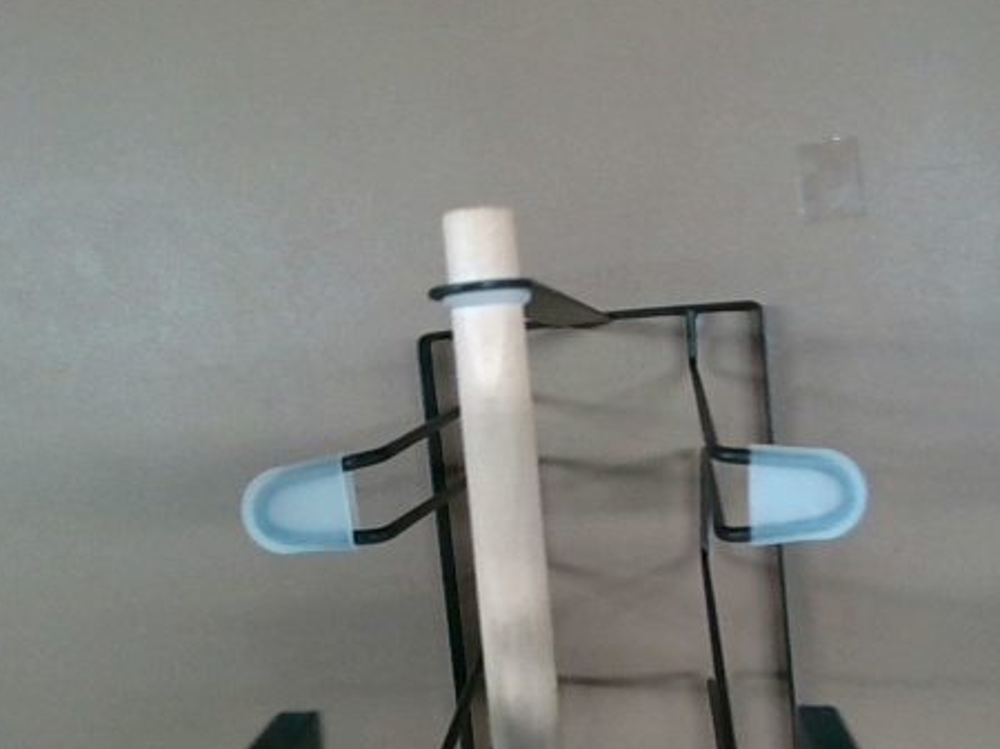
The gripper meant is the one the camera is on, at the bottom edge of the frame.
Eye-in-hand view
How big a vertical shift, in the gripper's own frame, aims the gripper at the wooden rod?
Up: 7.6 cm.
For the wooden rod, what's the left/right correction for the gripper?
Left: 1.2 cm.
